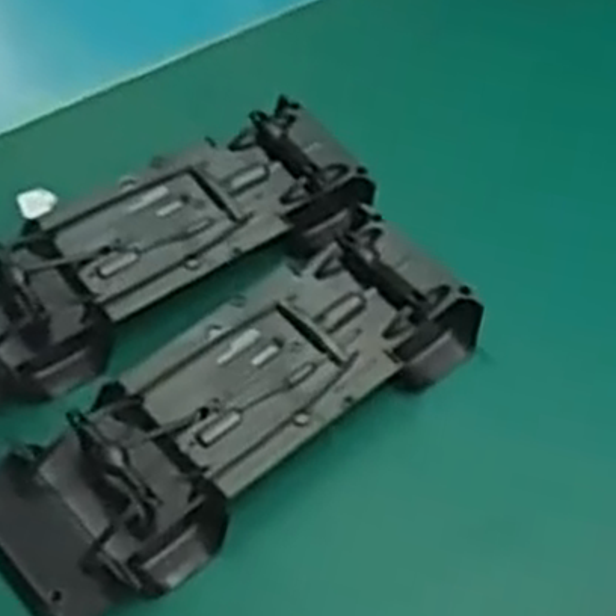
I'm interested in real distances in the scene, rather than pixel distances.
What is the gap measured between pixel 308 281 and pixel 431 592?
131 mm

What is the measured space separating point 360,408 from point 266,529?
59 millimetres

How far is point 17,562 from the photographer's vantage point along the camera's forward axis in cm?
40.8

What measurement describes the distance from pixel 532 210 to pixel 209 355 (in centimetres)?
25.8

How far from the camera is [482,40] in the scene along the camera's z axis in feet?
2.080

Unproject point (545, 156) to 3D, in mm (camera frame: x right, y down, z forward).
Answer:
(132, -84, 635)

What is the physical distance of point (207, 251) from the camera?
0.480 m

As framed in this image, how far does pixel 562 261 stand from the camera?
633mm

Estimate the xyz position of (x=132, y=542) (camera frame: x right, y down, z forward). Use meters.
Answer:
(-0.060, 0.080, 0.403)

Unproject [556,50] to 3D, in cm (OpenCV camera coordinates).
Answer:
(13.8, -14.3, 63.6)

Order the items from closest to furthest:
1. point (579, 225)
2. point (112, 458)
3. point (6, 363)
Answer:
point (112, 458) → point (6, 363) → point (579, 225)

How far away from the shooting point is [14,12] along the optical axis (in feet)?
2.746

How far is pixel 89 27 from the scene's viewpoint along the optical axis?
85.7cm

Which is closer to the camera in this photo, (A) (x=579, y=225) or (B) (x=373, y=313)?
(B) (x=373, y=313)

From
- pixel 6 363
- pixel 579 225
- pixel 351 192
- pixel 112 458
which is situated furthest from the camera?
pixel 579 225

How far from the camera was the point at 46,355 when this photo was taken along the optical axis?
1.505 feet

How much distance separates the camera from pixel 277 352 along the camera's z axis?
0.446 meters

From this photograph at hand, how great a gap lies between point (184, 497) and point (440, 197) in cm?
27.8

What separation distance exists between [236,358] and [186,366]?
0.019 meters

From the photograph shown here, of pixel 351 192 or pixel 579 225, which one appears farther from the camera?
pixel 579 225

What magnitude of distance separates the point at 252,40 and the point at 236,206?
0.140 meters

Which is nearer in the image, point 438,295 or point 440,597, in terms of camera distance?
point 440,597

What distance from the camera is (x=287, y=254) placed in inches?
18.90
